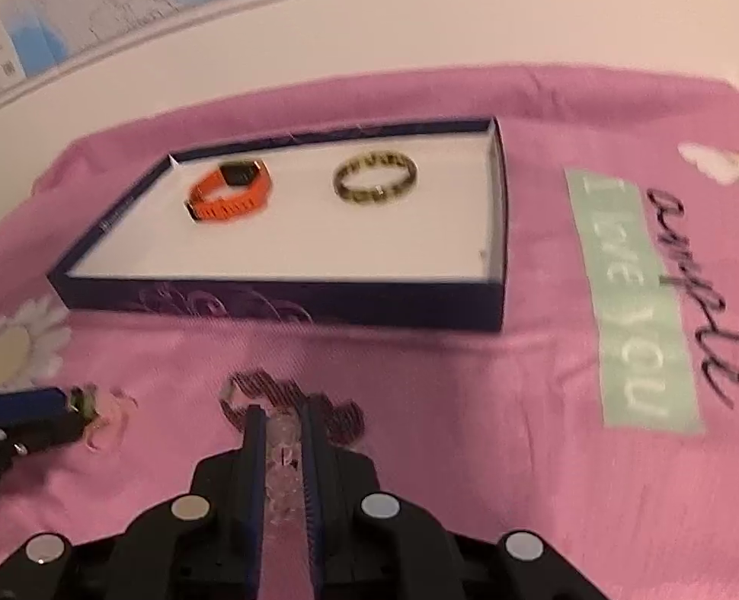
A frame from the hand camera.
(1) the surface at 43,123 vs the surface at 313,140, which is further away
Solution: The surface at 43,123
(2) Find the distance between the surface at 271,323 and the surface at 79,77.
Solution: 49.3 cm
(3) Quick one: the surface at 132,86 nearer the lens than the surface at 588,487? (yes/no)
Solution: No
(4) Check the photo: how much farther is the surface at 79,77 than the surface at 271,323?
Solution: 22.7 cm
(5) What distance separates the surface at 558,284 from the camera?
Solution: 23.0 cm
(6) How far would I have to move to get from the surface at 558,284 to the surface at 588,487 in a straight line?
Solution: 11.1 cm
